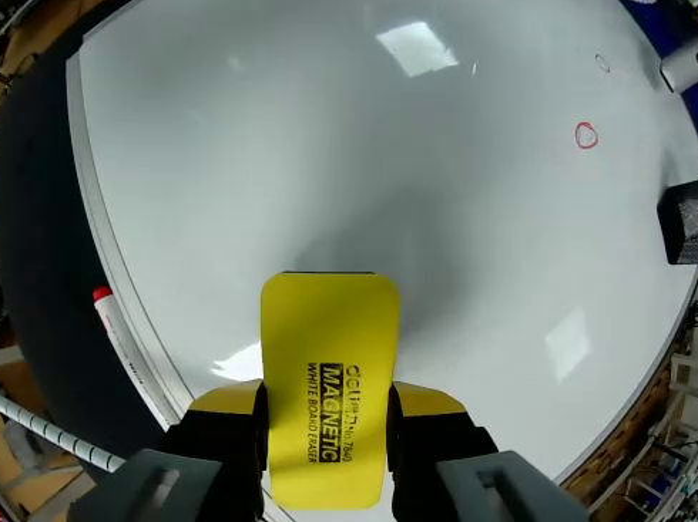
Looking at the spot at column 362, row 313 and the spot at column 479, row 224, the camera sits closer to the spot at column 362, row 313.
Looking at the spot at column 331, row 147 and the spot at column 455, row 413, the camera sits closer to the spot at column 455, row 413.
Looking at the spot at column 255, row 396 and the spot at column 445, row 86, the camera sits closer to the spot at column 255, row 396.
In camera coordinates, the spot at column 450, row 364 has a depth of 16 cm.
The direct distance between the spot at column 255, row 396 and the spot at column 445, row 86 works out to 20 cm.
